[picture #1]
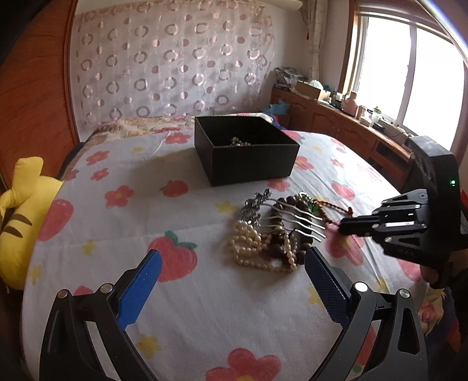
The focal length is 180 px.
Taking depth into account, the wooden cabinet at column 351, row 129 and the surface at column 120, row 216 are 159.4 centimeters apart.
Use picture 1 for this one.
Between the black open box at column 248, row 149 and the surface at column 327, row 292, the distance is 17.8 centimeters.
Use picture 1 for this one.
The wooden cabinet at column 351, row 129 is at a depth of 116.9 centimeters.
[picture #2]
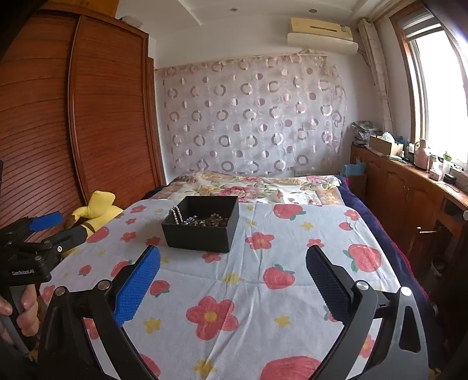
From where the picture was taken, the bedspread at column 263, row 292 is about 23.0 centimeters away.
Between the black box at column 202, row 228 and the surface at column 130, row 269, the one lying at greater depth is the black box at column 202, row 228.
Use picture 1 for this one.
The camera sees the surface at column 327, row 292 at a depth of 7.3 centimeters.
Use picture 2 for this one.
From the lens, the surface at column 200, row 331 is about 17.6 centimeters away.
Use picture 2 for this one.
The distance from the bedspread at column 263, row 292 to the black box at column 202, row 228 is 14.6 centimeters.
